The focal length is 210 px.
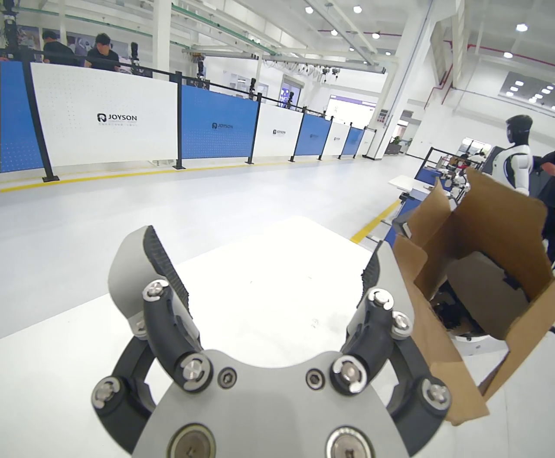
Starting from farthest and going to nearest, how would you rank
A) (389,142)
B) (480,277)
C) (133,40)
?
(389,142), (133,40), (480,277)

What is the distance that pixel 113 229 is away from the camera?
1.543 metres

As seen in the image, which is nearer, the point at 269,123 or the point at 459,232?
the point at 459,232

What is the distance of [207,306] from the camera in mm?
407

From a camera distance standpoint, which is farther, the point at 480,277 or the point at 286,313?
the point at 286,313

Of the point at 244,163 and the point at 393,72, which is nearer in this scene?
the point at 244,163

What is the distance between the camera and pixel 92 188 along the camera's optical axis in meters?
1.978

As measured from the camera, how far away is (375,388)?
1.103 ft

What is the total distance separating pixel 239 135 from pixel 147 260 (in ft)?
12.275

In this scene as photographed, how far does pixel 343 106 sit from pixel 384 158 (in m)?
2.262

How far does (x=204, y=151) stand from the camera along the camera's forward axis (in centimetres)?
310.4

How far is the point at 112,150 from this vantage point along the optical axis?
2.262 meters

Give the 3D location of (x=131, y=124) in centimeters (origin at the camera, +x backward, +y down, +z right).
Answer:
(-225.8, -123.9, -155.8)

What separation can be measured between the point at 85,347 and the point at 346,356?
404 millimetres

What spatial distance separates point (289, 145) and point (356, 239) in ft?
9.628

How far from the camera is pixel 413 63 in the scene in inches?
178.83

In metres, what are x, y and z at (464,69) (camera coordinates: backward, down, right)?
(-5.490, -4.890, 5.755)

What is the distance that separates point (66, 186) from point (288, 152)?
12.324 ft

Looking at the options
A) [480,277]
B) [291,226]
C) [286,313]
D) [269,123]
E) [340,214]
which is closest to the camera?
[480,277]

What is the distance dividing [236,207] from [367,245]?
4.836ft

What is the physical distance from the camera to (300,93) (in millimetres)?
6234

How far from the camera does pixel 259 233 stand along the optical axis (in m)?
0.672

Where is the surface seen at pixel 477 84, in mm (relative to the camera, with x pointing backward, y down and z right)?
(-5382, -4349, 6043)
